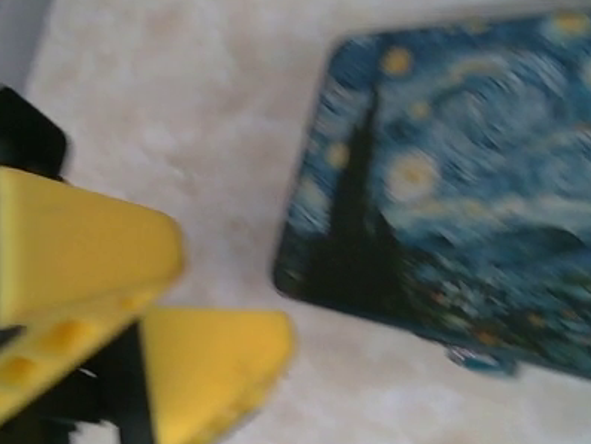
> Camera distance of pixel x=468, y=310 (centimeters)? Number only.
21.4
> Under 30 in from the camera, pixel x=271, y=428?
yes
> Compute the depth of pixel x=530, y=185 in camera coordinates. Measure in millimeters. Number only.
214
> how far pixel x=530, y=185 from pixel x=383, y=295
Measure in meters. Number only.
0.068
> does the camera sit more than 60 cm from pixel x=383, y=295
no
